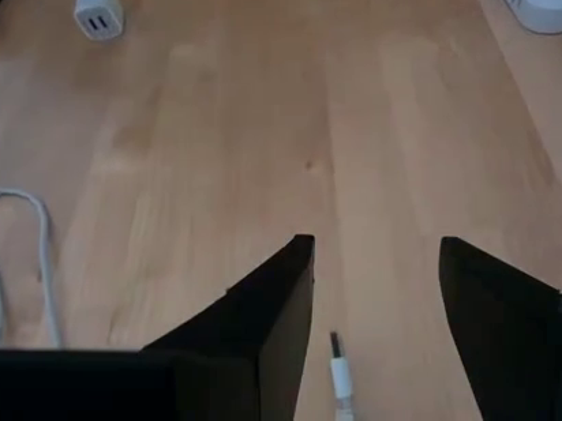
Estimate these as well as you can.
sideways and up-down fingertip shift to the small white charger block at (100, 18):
Left: 0.213 m / up: 0.057 m
